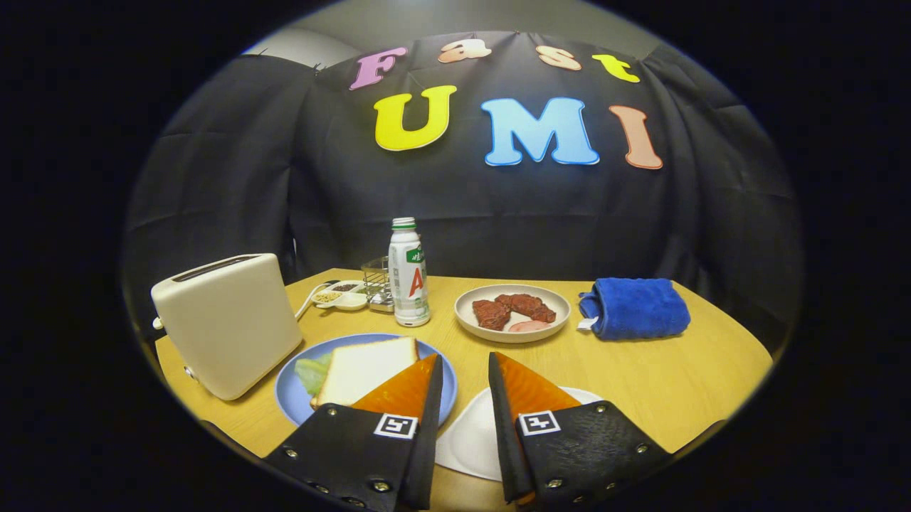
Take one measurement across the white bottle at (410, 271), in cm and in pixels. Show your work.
Real span: about 5.9 cm
Edge pixels: (389, 273), (425, 270)
Apparent span = sqrt((425 - 389)^2 + (273 - 270)^2) = 36 px
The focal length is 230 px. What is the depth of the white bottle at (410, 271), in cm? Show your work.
Distance = focal length * real span / apparent span = 230 * 5.9 / 36 = 37.7 cm
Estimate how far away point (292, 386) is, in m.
0.16
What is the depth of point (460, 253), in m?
0.69
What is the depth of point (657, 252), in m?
0.56
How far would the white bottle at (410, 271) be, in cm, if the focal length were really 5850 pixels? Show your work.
Distance = focal length * real span / apparent span = 5850 * 5.9 / 36 = 958.8 cm
